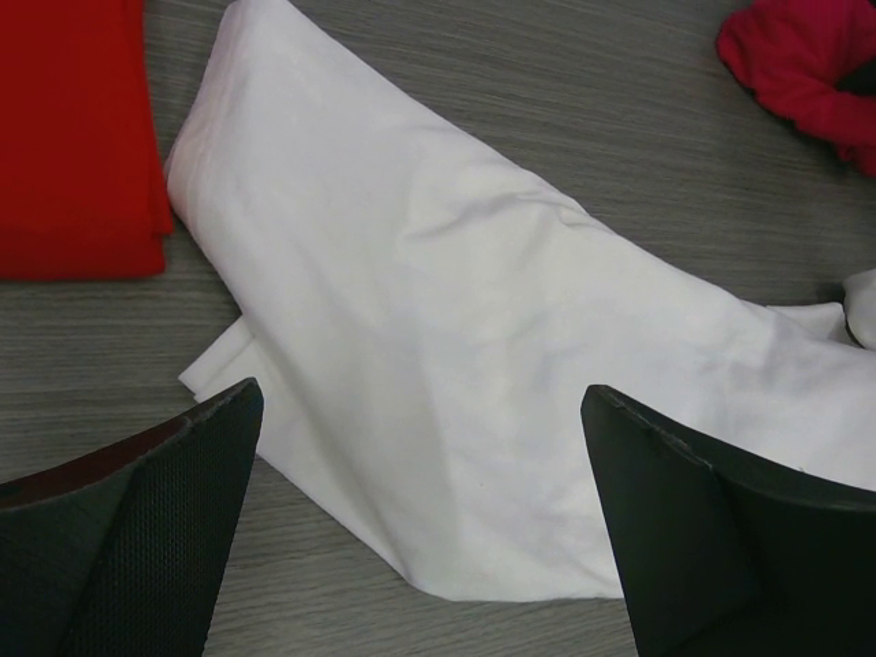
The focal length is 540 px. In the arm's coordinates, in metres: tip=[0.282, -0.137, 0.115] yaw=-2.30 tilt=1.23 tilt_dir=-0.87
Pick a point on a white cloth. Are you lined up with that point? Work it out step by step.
White cloth: pixel (435, 304)
Spot straight below the gripper: (355, 434)
Offset right in the image ~ 0.038 m
Offset up in the image ~ 0.064 m
Image right, in the arm's axes = (cos(yaw), sin(yaw)) = (cos(-2.30), sin(-2.30)) = (-0.666, -0.746)
Image up, in the arm's axes = (-sin(yaw), cos(yaw)) = (0.746, -0.666)
Move = offset right * image right + offset up * image up = 0.038 * (-0.666, -0.746) + 0.064 * (0.746, -0.666) = (0.022, -0.071) m
Goal = tip + move = (0.282, -0.137) + (0.022, -0.071) = (0.304, -0.208) m
Length of the move = sqrt(0.022**2 + (-0.071)**2) = 0.074 m
Lined up (within 0.02 m)? 0.074 >= 0.02, so no
